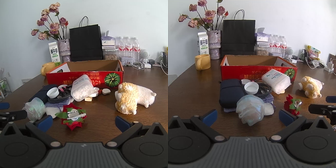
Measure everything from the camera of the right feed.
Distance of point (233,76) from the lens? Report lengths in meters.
0.363

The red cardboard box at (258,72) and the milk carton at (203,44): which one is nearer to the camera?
red cardboard box

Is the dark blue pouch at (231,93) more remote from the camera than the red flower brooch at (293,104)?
Yes

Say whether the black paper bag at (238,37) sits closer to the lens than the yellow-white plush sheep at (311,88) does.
No

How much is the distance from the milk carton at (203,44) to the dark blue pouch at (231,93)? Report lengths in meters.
0.554

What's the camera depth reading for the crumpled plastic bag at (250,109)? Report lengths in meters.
0.178

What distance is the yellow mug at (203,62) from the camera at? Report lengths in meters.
0.480

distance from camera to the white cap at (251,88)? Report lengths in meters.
0.275

